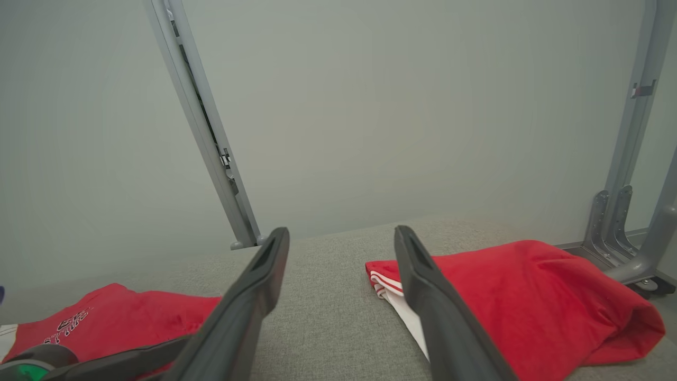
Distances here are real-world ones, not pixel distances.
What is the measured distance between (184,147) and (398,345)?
25.47 inches

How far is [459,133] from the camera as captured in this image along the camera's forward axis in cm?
60.7

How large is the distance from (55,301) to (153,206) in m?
0.320

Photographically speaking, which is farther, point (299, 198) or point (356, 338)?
point (299, 198)

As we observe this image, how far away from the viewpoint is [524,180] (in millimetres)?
641

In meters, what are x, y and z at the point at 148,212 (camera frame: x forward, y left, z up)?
(0.687, 0.504, -0.005)

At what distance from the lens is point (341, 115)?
23.67 inches

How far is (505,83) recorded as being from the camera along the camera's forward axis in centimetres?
56.0

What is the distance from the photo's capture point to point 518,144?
1.995 feet

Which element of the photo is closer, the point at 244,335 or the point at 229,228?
the point at 244,335

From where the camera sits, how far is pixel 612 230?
24.86 inches

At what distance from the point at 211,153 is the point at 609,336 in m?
0.722

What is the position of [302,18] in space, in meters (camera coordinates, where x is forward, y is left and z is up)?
(0.530, 0.074, 0.399)

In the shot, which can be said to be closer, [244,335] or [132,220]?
[244,335]

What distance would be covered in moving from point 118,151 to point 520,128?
0.964 metres

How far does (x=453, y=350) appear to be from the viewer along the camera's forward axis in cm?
6.2

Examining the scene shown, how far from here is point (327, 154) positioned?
0.636 meters

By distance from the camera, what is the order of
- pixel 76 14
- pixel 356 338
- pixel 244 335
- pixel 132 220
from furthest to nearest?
pixel 132 220
pixel 76 14
pixel 356 338
pixel 244 335

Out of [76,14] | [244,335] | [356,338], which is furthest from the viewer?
[76,14]

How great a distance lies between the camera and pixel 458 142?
2.017 ft

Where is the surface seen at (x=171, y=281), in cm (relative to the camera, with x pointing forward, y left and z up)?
(38.7, 25.1, -10.5)

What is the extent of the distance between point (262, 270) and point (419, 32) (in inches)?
24.58

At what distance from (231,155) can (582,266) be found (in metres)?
0.663
